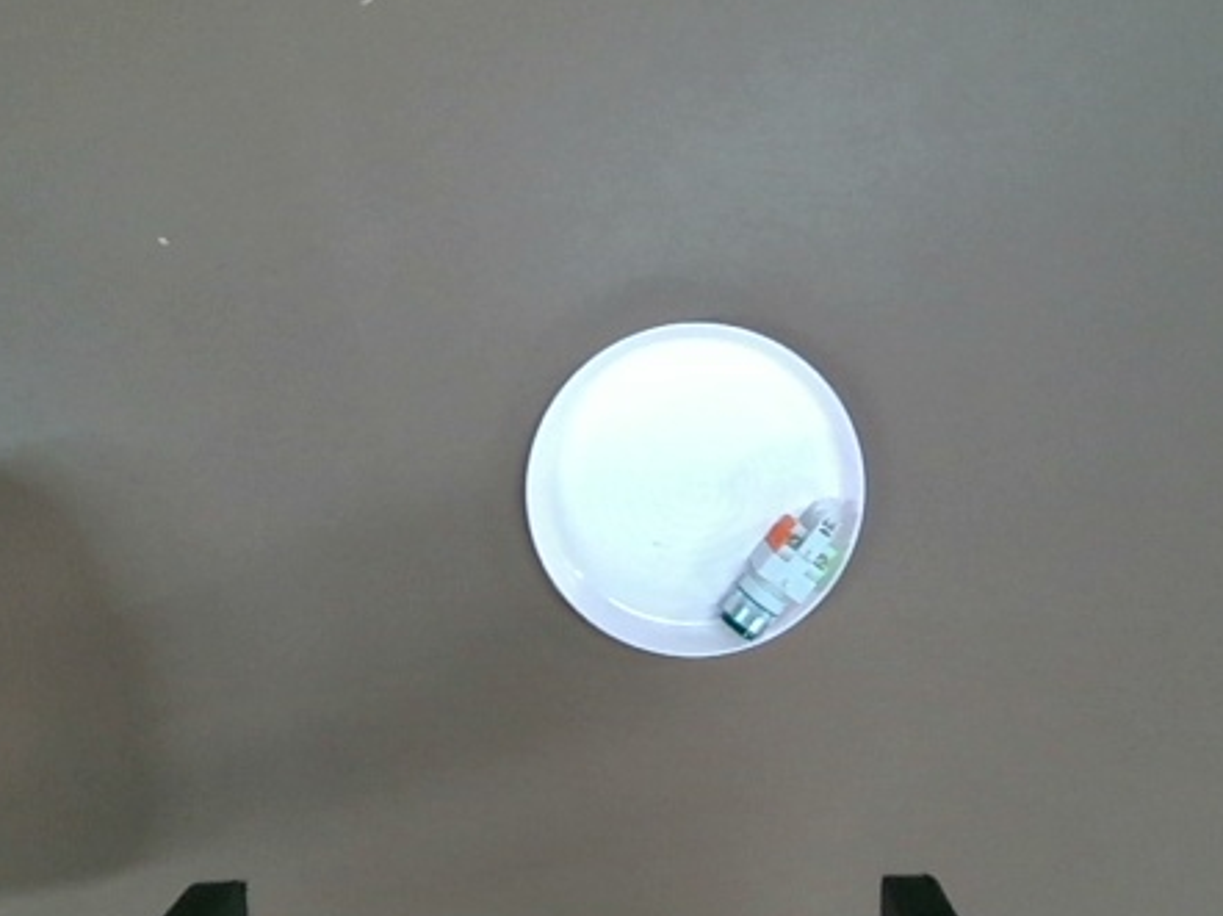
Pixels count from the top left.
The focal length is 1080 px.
Question: The pale pink plate at <646, 491> width?
Answer: Around 18.5cm, I'd say.

